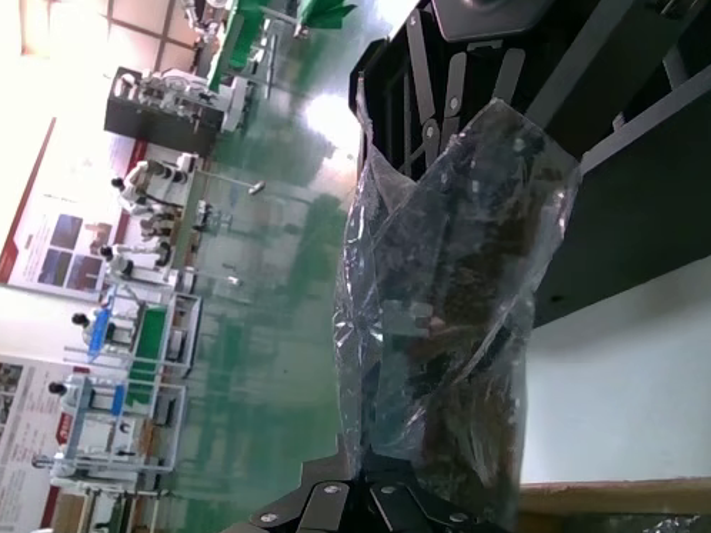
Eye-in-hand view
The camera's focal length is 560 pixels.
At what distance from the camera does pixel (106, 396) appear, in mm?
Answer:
Approximately 6185 millimeters.
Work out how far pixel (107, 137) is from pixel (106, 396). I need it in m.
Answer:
I get 3.67 meters.
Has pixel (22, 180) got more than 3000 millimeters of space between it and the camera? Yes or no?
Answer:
Yes
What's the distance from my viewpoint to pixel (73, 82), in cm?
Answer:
Maybe 772 centimeters.
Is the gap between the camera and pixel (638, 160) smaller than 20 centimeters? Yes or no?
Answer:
No
